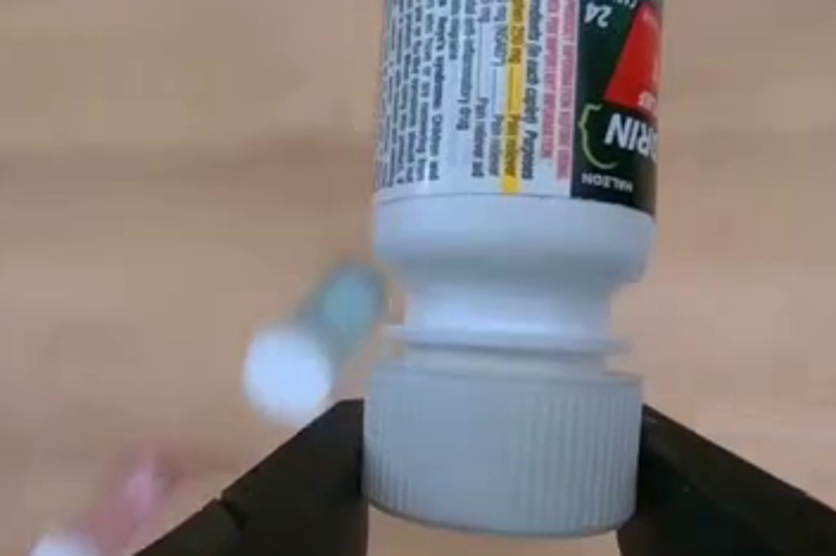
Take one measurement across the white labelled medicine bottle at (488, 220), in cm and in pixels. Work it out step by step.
Real size: about 3.2 cm
Opposite edges: (373, 216), (653, 226)
Size in the image = sqrt((653 - 373)^2 + (226 - 216)^2) = 280 px
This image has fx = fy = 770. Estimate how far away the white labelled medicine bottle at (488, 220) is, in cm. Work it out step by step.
Depth = focal length * real size / size in the image = 770 * 3.2 / 280 = 8.8 cm
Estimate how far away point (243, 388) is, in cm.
29.9
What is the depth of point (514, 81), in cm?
8.2
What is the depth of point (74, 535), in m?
0.282
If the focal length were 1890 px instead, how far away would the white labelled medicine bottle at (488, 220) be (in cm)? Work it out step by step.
Depth = focal length * real size / size in the image = 1890 * 3.2 / 280 = 21.6 cm
